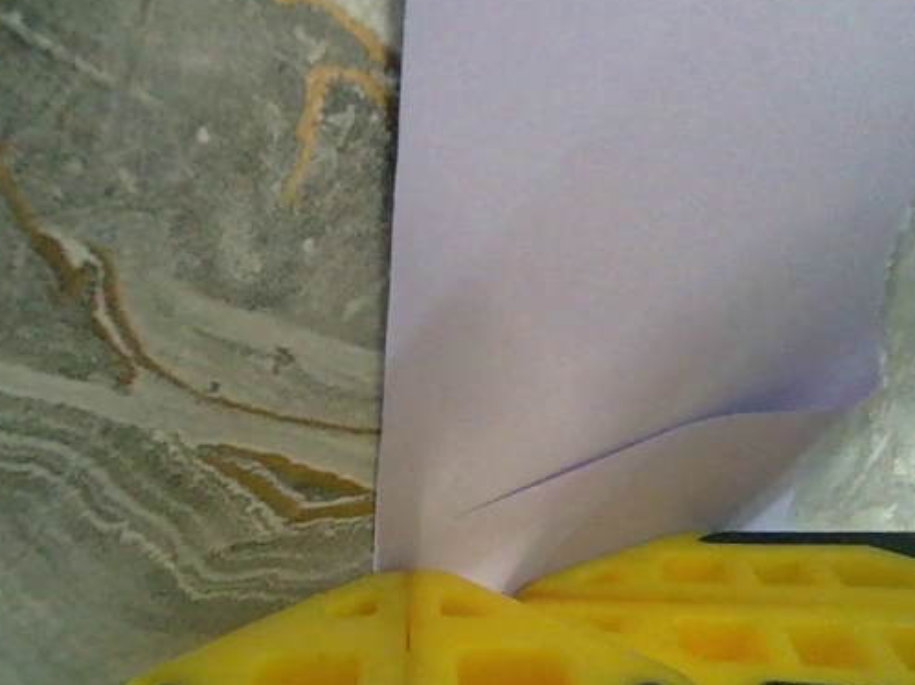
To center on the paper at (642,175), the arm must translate right.
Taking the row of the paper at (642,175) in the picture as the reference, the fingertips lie below it.
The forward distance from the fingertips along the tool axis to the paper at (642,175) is 1.3cm.
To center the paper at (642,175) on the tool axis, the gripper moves 2.7cm to the right and 5.3cm up.
